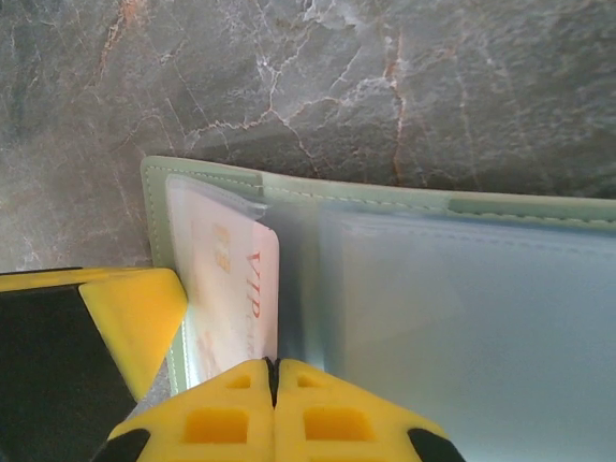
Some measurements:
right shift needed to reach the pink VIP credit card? No
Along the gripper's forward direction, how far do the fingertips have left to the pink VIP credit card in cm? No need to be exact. 3
